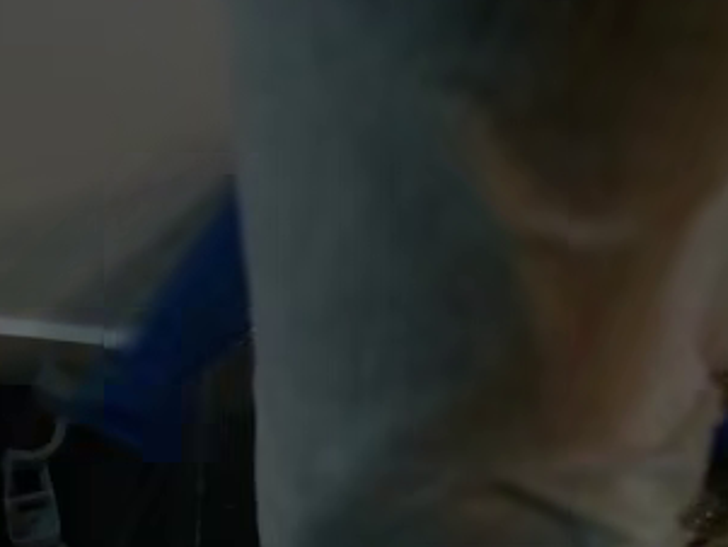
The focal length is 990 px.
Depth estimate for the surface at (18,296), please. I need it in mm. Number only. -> 696
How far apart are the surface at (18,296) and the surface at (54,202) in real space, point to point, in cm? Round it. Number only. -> 12
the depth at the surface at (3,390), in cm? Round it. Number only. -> 76
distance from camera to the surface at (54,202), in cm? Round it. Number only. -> 60
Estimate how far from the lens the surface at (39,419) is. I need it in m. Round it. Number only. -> 0.75
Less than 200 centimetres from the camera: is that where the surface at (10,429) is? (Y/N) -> Y
